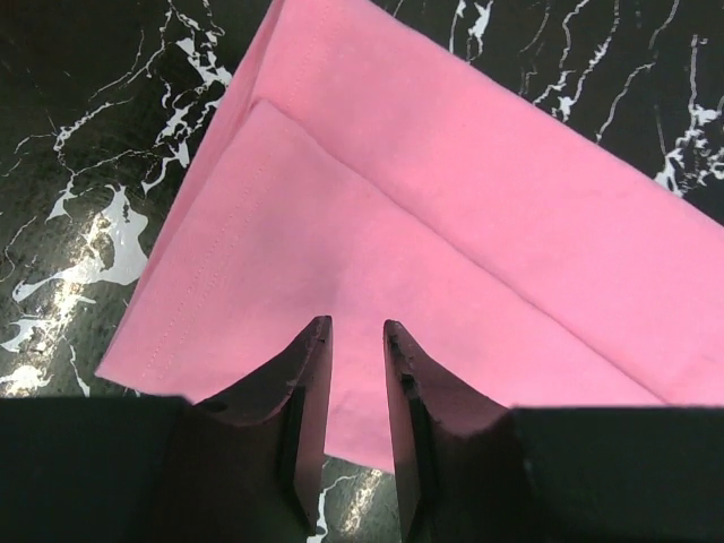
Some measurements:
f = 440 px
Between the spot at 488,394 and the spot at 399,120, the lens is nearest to the spot at 399,120.
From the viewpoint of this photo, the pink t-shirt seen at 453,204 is 21.6 centimeters away.
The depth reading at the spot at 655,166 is 26.4 centimeters.
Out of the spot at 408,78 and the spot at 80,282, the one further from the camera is the spot at 408,78.
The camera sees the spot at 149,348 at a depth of 18.1 centimeters.
